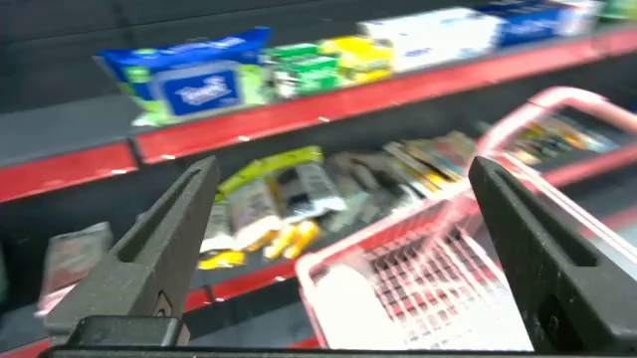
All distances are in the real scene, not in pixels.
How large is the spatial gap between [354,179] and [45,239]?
2.595 ft

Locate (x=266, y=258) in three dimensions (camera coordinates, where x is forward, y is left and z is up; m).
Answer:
(0.797, 0.123, -0.185)

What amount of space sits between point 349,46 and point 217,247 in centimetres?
54.4

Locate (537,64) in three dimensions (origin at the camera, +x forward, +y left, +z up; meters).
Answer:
(0.628, -0.432, 0.232)

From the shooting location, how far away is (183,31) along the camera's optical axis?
66.8 cm

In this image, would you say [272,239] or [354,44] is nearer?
[354,44]

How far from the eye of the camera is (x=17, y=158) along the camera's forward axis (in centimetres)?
43.5

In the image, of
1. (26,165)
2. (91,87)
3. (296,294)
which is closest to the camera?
(26,165)

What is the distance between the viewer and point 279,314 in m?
1.07

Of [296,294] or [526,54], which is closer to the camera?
[526,54]

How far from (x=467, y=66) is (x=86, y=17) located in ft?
2.32

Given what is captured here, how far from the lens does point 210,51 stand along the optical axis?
1.345 feet

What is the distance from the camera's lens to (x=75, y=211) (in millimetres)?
785

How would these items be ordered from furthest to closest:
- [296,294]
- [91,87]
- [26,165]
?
1. [296,294]
2. [91,87]
3. [26,165]

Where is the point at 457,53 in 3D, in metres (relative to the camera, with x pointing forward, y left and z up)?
(0.576, -0.251, 0.231)

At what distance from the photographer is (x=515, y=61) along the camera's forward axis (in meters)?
0.61

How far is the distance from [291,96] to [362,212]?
0.42 meters

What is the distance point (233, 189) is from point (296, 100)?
1.406ft

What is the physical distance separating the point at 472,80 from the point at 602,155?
678 millimetres

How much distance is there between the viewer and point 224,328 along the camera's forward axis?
1.05 meters

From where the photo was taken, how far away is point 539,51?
0.61 metres

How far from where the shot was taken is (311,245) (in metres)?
0.79
